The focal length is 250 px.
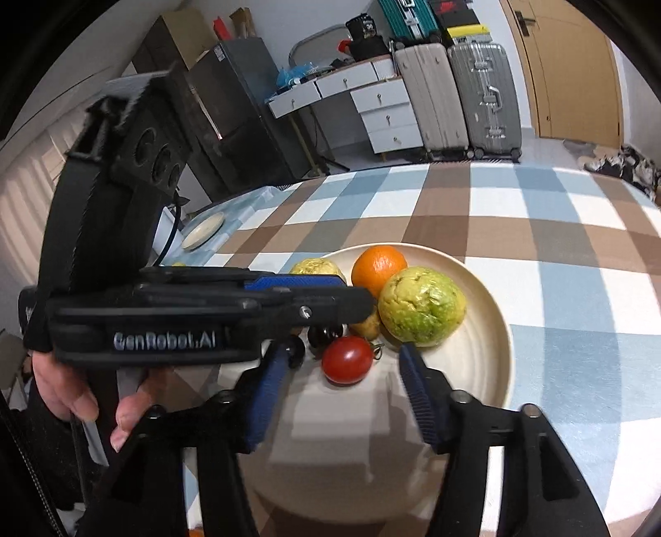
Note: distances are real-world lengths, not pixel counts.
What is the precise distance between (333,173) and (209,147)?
1361mm

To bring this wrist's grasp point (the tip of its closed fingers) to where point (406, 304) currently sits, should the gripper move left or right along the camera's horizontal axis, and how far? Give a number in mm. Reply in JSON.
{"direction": "right", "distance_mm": 33}

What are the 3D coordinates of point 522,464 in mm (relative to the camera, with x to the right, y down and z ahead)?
(52, 52, 45)

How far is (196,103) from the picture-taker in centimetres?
157.9

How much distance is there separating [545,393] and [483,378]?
0.144 feet

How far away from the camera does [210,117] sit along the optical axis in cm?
167.3

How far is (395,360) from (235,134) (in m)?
2.286

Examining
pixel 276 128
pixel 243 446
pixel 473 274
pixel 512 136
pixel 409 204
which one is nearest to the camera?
pixel 243 446

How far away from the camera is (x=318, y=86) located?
1265mm

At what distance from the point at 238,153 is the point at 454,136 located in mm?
1758

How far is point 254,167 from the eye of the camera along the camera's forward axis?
6.520 feet

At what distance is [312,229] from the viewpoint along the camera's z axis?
32.6 centimetres

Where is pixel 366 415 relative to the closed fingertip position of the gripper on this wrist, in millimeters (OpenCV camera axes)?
(13, 41, 8)

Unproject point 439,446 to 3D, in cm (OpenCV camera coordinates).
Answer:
(3.1, 5.1, 6.4)

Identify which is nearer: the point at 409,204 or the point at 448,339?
the point at 448,339

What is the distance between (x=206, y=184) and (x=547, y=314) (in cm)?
311.7

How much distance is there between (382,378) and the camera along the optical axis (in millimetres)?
151

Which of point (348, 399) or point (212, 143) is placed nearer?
point (348, 399)

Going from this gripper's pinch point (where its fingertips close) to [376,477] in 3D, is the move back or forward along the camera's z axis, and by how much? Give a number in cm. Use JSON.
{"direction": "back", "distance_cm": 2.1}

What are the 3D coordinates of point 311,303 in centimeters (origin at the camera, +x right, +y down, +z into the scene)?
(-1.3, 0.7, 10.5)

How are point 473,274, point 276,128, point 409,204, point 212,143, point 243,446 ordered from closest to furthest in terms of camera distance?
point 243,446 < point 473,274 < point 409,204 < point 276,128 < point 212,143

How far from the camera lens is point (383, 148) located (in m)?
1.516

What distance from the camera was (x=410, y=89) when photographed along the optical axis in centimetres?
110.8

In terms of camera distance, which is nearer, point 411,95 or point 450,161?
point 411,95

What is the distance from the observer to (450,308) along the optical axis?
0.125 m

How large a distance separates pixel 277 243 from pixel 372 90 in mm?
1447

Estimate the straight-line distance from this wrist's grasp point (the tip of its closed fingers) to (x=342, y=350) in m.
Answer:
0.014
